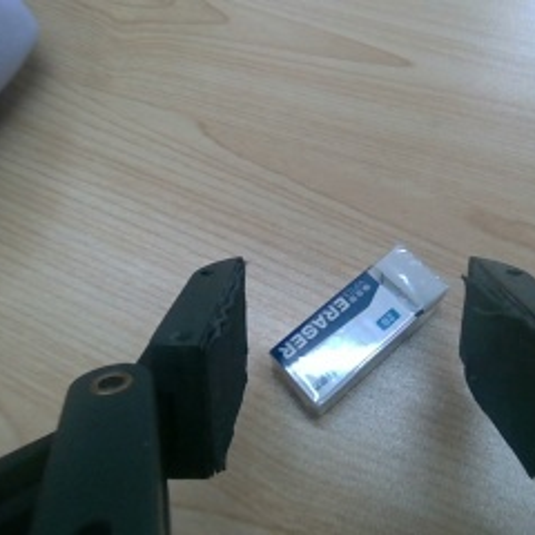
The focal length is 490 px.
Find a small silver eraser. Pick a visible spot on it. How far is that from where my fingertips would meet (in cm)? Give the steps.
Where the fingertips would meet: at (351, 295), depth ≈ 11.2 cm
Small silver eraser: at (351, 333), depth ≈ 11.2 cm
Forward = object depth - fingertip depth = 11.2 - 11.2 = 0.0 cm
Right of the fingertips ≈ 0.0 cm
Down from the fingertips ≈ 0.9 cm
Straight-line distance = √(forward² + right² + down²) = √(0.0² + 0.0² + 0.9²) = 0.9 cm
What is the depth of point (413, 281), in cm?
11.8
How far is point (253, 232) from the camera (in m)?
0.139
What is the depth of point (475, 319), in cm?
8.9
